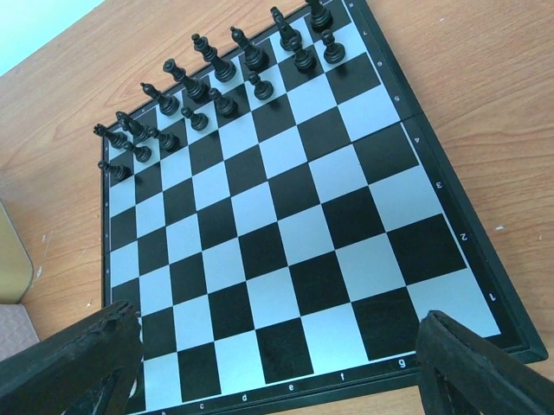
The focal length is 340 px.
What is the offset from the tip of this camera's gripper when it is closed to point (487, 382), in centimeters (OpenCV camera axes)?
(3.9, 0.1, -3.2)

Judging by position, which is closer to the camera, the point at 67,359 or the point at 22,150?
the point at 67,359

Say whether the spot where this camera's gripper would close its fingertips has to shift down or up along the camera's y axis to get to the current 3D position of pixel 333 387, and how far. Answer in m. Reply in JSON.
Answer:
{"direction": "down", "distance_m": 0.066}

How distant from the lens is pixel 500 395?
0.060m

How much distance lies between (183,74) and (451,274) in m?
0.247

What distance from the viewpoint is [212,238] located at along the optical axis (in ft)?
0.810

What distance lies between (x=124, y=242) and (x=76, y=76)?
0.963 feet

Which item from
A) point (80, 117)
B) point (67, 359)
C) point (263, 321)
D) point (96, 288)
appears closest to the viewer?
point (67, 359)

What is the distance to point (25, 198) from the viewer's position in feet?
1.355

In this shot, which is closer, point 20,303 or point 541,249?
point 541,249

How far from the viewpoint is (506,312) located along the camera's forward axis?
0.521 feet

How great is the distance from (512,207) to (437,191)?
0.134 ft

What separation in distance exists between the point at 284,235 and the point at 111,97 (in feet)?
0.989

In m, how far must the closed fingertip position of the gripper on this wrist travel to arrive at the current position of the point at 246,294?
0.130

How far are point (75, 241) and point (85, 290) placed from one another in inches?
2.29

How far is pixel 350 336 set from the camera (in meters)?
0.186

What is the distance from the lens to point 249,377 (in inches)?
8.02

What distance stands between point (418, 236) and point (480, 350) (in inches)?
4.90

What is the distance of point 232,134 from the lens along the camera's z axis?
0.269m

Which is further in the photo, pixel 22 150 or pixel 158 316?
pixel 22 150

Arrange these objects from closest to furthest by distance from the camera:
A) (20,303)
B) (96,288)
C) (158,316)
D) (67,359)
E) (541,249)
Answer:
1. (67,359)
2. (541,249)
3. (158,316)
4. (96,288)
5. (20,303)

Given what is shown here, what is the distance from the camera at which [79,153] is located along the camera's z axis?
1.280ft

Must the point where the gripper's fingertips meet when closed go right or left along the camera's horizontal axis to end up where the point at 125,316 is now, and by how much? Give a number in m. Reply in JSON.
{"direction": "left", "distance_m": 0.040}

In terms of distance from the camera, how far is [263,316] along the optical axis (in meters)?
0.211

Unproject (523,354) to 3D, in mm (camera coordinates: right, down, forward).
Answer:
(112, 67, 152)

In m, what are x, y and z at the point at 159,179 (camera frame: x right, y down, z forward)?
(-0.101, -0.023, 0.292)

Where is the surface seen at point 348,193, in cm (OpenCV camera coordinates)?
(4.5, -0.8, 21.2)
